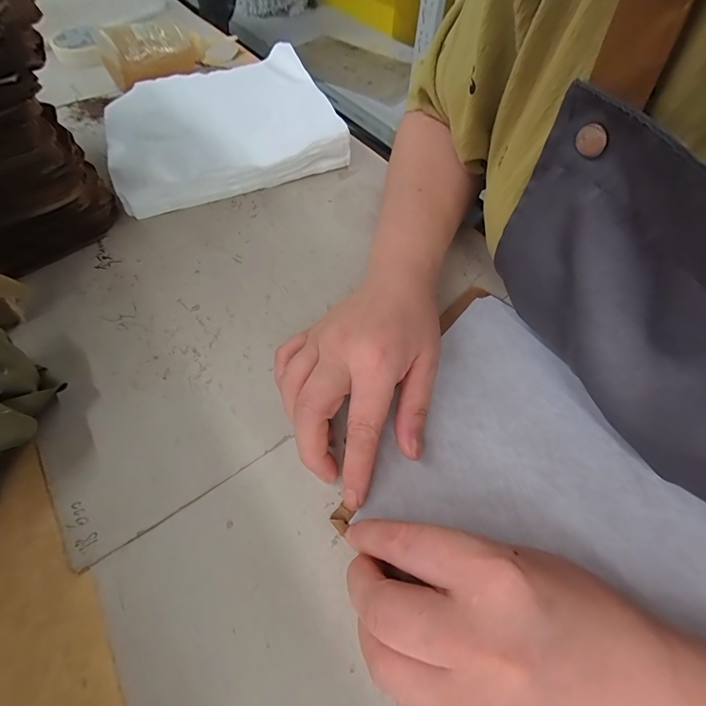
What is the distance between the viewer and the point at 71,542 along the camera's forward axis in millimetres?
200

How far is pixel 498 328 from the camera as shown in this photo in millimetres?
279

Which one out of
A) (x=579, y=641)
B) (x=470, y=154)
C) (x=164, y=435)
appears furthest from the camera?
(x=470, y=154)

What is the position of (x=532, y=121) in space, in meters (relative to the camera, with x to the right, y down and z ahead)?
(0.103, -0.133, 0.208)

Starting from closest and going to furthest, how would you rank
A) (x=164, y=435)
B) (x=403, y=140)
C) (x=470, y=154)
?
(x=164, y=435) < (x=470, y=154) < (x=403, y=140)

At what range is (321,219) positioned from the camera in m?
0.346

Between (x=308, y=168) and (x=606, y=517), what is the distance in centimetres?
37.7

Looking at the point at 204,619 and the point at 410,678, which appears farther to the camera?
the point at 204,619

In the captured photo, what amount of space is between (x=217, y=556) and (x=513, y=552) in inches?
5.94

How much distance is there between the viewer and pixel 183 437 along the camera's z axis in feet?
0.760

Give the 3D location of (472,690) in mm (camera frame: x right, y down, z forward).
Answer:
(42, 119, 128)

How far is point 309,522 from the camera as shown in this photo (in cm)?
20.9

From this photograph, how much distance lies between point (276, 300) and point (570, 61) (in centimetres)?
22.9

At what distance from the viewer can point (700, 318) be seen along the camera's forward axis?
0.152 meters

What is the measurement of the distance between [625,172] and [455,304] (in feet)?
0.455

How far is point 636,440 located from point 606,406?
0.84 inches

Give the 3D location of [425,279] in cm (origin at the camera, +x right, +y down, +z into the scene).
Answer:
(4.8, -4.9, 24.3)

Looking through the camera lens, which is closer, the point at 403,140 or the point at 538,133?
the point at 538,133

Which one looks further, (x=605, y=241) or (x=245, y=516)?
(x=245, y=516)

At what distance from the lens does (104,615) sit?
0.596ft

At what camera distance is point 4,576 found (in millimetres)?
190

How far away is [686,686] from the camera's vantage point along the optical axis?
0.447 feet

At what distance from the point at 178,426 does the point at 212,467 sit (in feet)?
0.123
